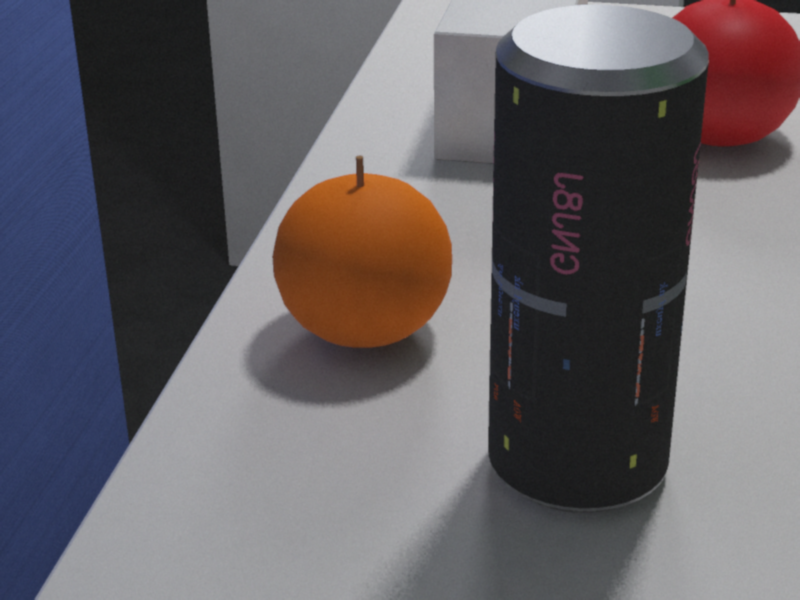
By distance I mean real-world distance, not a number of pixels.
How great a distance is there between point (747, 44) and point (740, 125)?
33 mm

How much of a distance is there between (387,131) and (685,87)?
0.299 meters

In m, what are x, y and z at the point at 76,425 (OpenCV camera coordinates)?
(-0.203, 0.079, 0.927)

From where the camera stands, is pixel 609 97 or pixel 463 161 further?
pixel 463 161

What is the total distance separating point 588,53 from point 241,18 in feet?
5.062

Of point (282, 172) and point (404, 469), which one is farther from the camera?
point (282, 172)

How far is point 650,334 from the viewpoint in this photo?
0.387 meters

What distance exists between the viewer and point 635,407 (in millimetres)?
397

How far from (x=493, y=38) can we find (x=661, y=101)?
241 millimetres

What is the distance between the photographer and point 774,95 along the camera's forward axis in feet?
1.942

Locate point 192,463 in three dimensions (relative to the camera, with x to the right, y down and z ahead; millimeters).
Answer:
(-62, 49, 441)

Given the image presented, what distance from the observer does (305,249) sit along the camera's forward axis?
0.466 m

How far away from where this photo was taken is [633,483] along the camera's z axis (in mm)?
412

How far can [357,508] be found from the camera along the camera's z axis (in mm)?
421

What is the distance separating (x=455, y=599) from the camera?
0.388m

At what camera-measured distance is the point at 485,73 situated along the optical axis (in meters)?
0.593

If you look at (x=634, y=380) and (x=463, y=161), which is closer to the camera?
(x=634, y=380)
